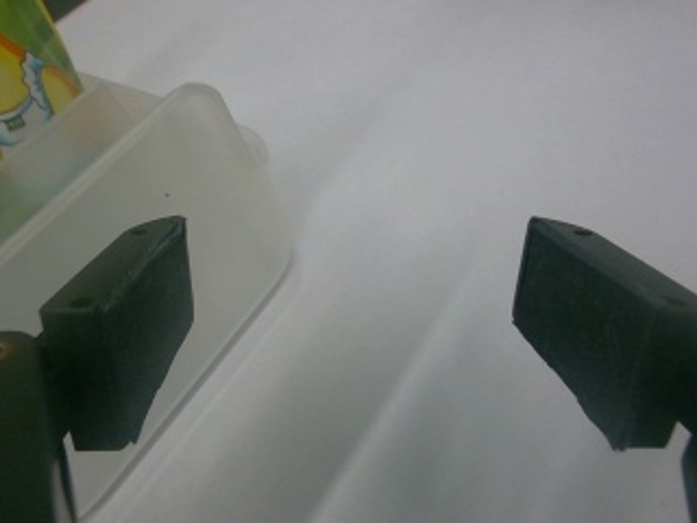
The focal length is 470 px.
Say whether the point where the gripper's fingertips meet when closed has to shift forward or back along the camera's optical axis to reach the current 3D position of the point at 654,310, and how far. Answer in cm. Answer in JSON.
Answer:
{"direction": "back", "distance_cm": 3.8}

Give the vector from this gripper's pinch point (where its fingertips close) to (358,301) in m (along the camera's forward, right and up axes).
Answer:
(0.058, -0.001, -0.012)

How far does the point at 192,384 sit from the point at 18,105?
0.397ft

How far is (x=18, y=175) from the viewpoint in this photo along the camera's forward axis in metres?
0.164

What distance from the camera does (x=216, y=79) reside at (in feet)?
0.920

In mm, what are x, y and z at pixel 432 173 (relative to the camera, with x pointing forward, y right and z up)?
(198, 35, 37)

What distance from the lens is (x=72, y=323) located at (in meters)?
0.068

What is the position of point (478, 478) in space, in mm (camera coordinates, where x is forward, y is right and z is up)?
(130, 35, -59)

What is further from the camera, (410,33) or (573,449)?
(410,33)

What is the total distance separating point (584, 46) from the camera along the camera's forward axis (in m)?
0.225

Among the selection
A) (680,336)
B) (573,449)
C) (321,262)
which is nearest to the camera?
(680,336)

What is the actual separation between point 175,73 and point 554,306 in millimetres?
283

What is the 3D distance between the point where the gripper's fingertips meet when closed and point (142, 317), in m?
0.051

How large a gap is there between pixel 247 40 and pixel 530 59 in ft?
0.574

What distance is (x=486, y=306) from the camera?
0.159 m

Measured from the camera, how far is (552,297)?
0.320 ft

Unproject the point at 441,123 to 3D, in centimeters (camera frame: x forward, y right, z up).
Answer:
(21.5, 4.1, 6.2)

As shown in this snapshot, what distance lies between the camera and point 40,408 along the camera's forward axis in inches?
2.32

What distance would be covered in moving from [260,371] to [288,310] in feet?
0.081

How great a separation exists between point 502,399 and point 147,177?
11.5 cm

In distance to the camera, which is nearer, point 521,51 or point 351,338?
point 351,338

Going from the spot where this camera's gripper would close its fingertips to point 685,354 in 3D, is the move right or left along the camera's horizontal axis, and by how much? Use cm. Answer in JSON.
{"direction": "right", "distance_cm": 4.7}

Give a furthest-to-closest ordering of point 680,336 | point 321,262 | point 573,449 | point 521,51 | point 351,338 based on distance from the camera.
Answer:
point 521,51 → point 321,262 → point 351,338 → point 573,449 → point 680,336

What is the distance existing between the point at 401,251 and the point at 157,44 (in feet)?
0.857

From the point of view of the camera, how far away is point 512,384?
0.143 m

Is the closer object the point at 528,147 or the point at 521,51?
the point at 528,147

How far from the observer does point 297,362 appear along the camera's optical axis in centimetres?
16.0
